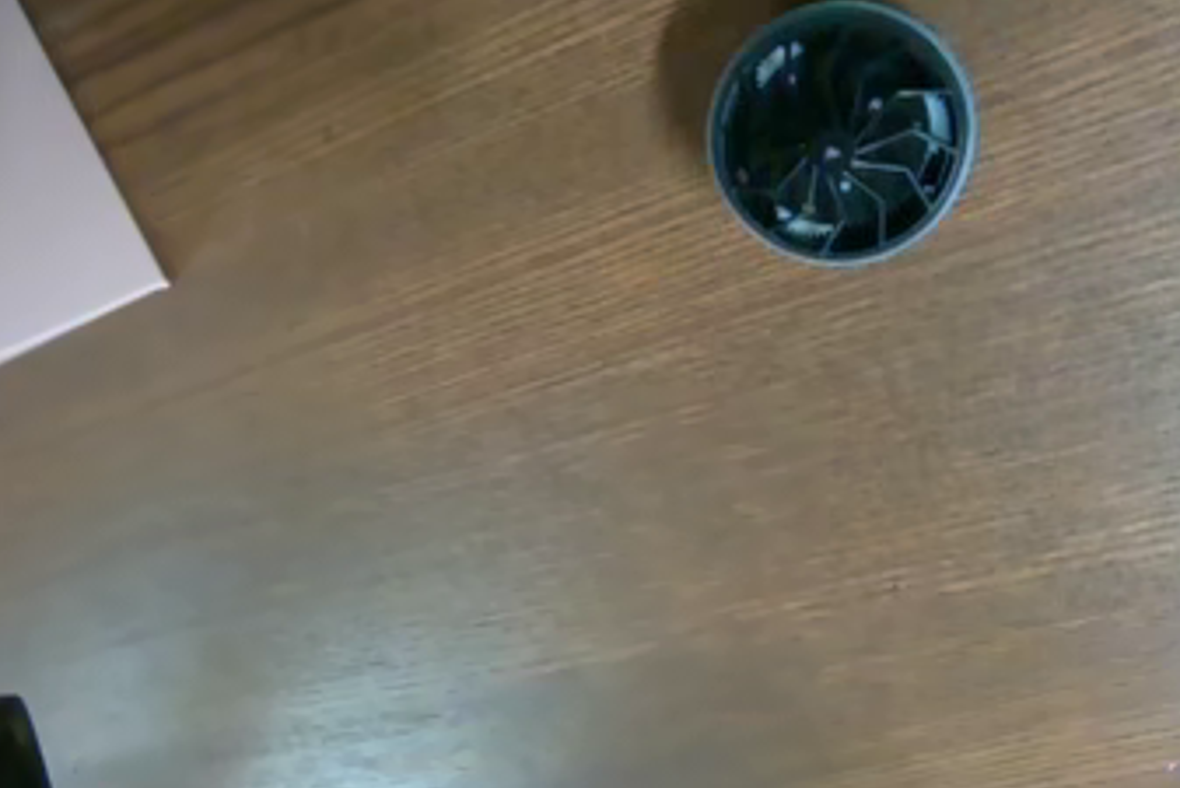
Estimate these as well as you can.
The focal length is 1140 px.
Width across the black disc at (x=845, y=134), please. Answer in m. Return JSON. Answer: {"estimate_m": 0.053}
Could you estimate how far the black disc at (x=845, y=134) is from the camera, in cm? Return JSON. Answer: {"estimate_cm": 22.6}
